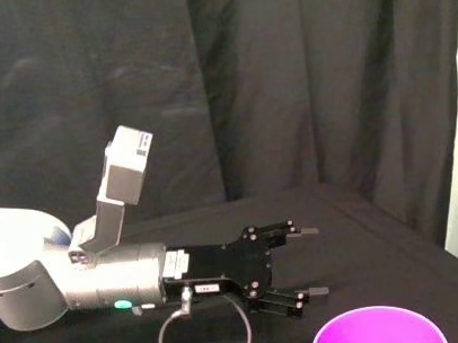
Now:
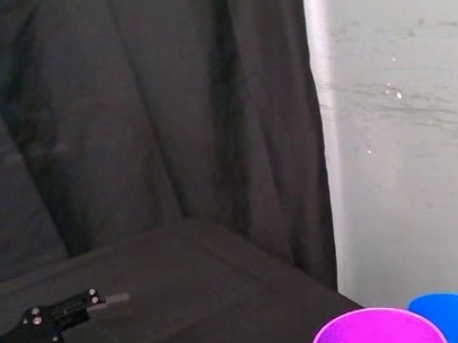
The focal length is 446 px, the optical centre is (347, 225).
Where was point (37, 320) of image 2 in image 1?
[253, 237]
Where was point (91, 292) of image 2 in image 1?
[289, 223]
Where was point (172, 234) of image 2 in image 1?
[311, 194]
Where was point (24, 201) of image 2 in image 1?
[203, 148]
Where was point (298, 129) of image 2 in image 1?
[434, 114]
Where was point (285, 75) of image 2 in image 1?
[432, 62]
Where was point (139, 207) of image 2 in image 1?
[286, 166]
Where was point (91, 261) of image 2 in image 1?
[245, 207]
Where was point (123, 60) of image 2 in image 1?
[298, 36]
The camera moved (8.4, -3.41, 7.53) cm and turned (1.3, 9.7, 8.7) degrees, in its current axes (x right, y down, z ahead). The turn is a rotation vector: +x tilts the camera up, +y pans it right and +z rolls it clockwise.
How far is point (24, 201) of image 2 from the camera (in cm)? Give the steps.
In image 1: (203, 148)
Lens distortion: too large to triangulate
Estimated depth ≈ 66.5 cm
